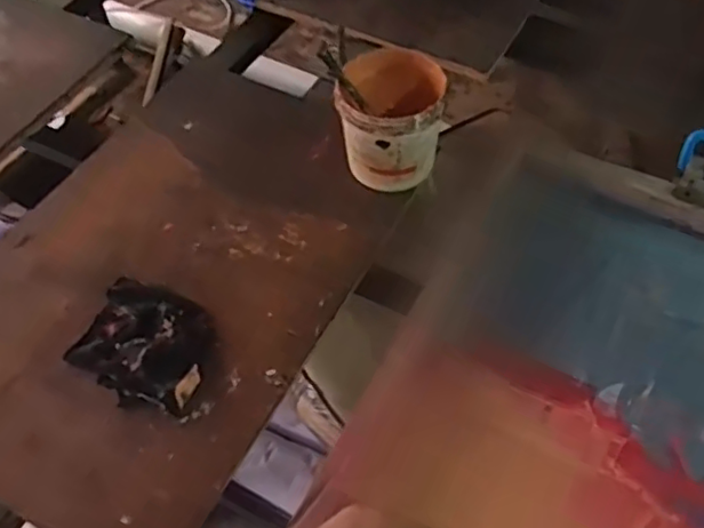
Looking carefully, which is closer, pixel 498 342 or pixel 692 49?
pixel 498 342

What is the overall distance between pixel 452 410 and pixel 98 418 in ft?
1.134

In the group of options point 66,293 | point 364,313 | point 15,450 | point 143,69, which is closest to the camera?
point 15,450

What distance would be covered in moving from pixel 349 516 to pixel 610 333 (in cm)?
37.1

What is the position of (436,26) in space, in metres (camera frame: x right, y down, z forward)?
(0.143, -0.402, 1.144)

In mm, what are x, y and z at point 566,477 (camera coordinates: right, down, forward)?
(202, 201, 631)

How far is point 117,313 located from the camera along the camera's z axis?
0.728 meters

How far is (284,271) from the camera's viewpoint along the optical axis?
784mm

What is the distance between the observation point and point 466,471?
2.087ft

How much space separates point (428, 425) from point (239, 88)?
29.49 inches

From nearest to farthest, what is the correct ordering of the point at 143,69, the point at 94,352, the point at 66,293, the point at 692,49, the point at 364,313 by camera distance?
1. the point at 94,352
2. the point at 66,293
3. the point at 692,49
4. the point at 364,313
5. the point at 143,69

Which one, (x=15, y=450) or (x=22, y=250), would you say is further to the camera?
(x=22, y=250)

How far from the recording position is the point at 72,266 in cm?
82.6

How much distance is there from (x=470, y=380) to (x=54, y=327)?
18.11 inches

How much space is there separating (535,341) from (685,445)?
17.2cm

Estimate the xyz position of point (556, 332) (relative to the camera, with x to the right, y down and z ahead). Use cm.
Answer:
(21.7, 7.2, 71.1)

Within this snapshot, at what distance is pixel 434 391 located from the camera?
0.665 m

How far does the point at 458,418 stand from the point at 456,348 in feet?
0.237

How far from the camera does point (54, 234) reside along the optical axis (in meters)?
0.852

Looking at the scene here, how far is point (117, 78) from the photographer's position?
94.15 inches

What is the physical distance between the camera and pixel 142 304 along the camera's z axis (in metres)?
0.744

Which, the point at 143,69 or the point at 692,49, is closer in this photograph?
the point at 692,49

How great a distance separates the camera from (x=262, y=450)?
1362 mm
